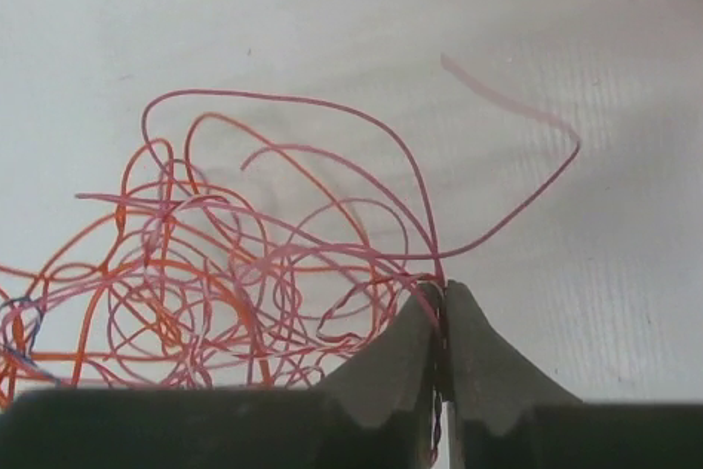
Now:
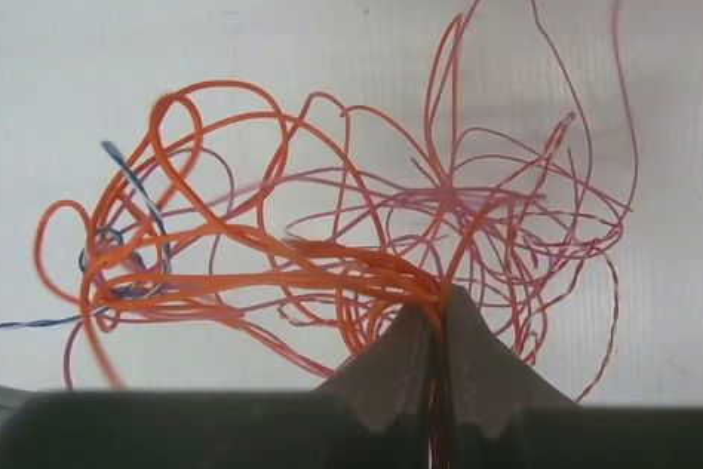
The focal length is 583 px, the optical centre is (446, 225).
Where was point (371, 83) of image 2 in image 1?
[263, 124]
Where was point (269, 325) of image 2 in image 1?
hidden
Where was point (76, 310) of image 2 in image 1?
hidden
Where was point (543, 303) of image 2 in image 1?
hidden
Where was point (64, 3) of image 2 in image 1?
out of view
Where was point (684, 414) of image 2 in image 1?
on the gripper
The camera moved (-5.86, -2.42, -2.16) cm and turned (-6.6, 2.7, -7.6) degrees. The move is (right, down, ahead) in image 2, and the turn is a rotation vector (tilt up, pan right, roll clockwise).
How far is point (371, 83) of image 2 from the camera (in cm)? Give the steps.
Same point in image 1: (263, 124)
Lens distortion: small
Without the rotation = (263, 124) rotated by (6.6, -2.7, 7.6) degrees = (247, 24)
Shift in x = 247 - 371 = -124 px
Pixels from centre = 247 - 446 = -199 px
Depth = (focal length * move right - pixels from centre * move ahead) / shift = (583 * (-5.86) - (-199) * (-2.16)) / (-124) = (-3416.38 - 429.84) / (-124) = -3846.22 / (-124) = 31.0 cm
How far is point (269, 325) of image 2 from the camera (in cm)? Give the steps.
Same point in image 1: hidden, so can't triangulate
Estimated depth ≈ 36.6 cm
